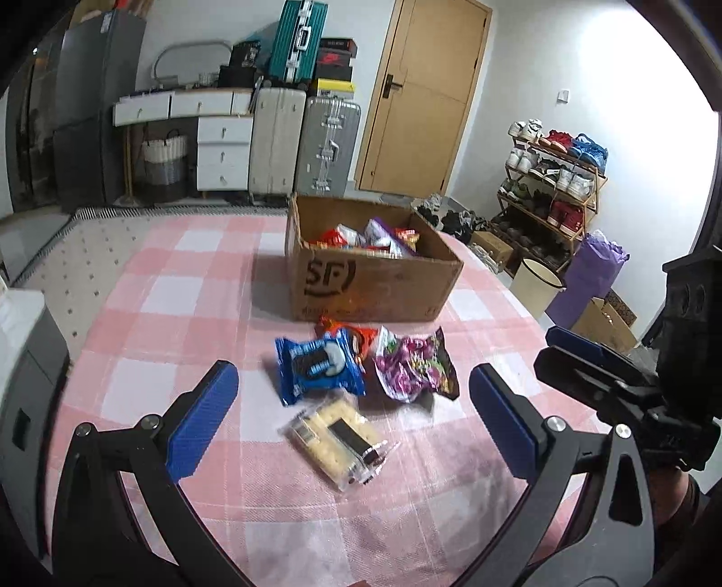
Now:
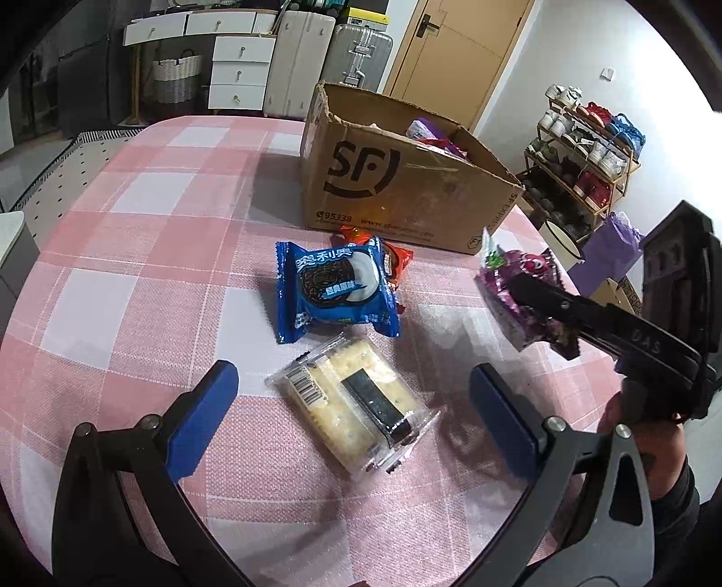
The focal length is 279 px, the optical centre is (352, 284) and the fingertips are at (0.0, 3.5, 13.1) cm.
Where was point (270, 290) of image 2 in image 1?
[273, 370]
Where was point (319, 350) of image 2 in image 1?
[312, 408]
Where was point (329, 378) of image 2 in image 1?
[319, 425]
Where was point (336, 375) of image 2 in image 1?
[323, 423]
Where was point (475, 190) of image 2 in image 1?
[420, 275]
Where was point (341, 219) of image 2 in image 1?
[320, 312]
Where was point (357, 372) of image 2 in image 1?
[337, 420]
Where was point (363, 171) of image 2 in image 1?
[331, 278]
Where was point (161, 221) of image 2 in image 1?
[185, 320]
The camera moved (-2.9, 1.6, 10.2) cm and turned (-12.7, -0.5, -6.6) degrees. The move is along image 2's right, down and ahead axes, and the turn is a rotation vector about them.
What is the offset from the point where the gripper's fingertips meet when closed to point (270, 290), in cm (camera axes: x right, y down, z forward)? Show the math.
Match in image 1: (273, 370)
Lens distortion: small
Without the rotation = (273, 370) rotated by (12.7, 0.5, 6.6) degrees = (273, 297)
Disparity in y = 297 - 290 = 7 px, too small to triangulate
Estimated depth: about 23.1 cm
Right of the camera: about -7.1 cm
Down from the camera: about 0.5 cm
Offset = (right, down, depth) - fingertips = (-7.1, 0.5, 23.1) - (0.0, 3.5, 13.1) = (-7.1, -3.0, 10.0) cm
Between the fingers? no
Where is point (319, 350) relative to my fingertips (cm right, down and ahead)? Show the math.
Match in image 1: (312, 408)
Lens distortion: too large to triangulate
Estimated depth: about 19.9 cm
Right of the camera: about -2.5 cm
Down from the camera: about 4.8 cm
Offset = (right, down, depth) - fingertips = (-2.5, 4.8, 19.9) - (0.0, 3.5, 13.1) = (-2.5, 1.3, 6.8) cm
Between the fingers? no
